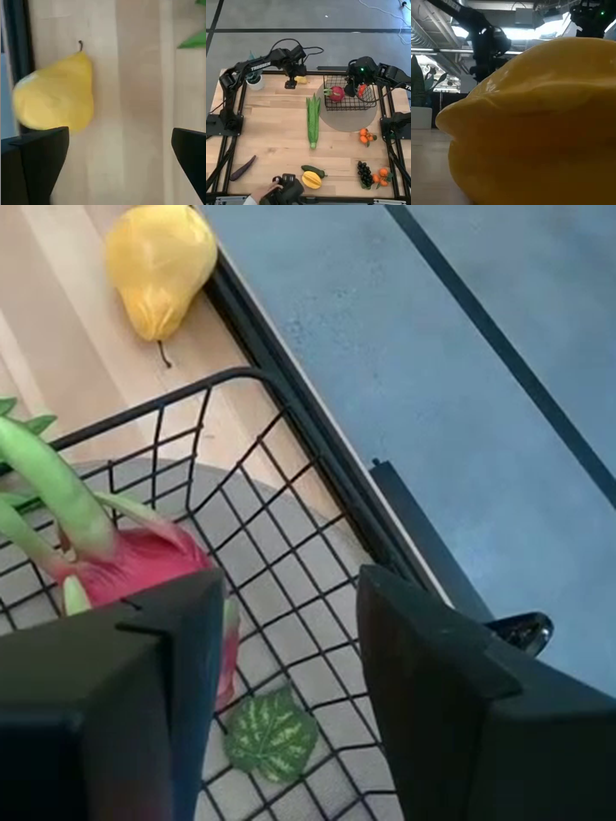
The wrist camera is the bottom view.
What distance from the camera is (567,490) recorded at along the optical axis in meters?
1.614

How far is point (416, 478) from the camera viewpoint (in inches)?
57.03

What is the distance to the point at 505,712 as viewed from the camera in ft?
0.199

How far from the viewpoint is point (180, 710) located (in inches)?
2.86

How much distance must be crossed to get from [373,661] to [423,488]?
1.377 metres

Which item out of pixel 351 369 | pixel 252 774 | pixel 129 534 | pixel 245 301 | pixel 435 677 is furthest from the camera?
pixel 351 369

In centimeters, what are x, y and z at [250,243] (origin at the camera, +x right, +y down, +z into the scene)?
(-16.4, -76.1, 154.8)

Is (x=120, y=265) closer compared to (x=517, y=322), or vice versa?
(x=120, y=265)

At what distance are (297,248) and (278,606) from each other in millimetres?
1488

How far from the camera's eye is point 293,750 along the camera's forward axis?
323 millimetres

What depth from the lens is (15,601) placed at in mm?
302

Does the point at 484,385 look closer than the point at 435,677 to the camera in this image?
No

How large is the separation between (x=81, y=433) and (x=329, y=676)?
0.722 feet

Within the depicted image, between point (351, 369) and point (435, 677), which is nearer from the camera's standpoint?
point (435, 677)

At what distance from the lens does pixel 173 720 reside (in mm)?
70

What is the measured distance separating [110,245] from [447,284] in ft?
5.199

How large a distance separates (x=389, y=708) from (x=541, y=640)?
1.016 feet

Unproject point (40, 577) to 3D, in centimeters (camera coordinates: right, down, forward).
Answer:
(-15.8, 3.8, 30.7)

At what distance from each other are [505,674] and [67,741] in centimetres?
5.3

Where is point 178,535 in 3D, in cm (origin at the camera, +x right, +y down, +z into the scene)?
(-6.1, 1.1, 25.5)

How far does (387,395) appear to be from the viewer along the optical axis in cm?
151.2

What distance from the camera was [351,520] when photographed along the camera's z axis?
15.72 inches

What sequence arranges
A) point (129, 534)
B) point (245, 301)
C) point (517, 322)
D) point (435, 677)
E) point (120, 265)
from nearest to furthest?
point (435, 677) → point (129, 534) → point (120, 265) → point (245, 301) → point (517, 322)
